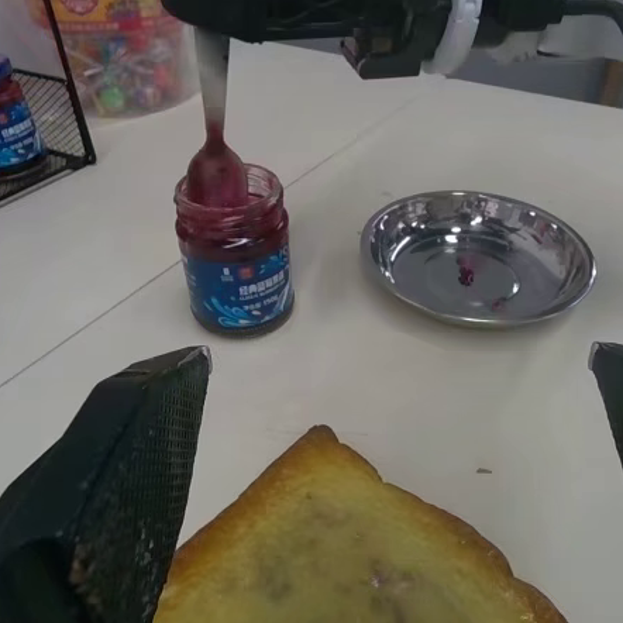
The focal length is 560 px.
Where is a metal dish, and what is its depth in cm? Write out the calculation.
Pixel: (479, 258)
Endpoints: (361, 247), (596, 271)
Size in the image = √((596 − 361)² + (271 − 247)²) = 236 px
Actual size ≈ 13.9 cm
Depth = focal length × actual size / size in the image = 560 × 13.9 / 236 = 33.0 cm
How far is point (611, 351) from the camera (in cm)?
9.7
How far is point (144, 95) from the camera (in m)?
0.56
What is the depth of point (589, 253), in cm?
33.7
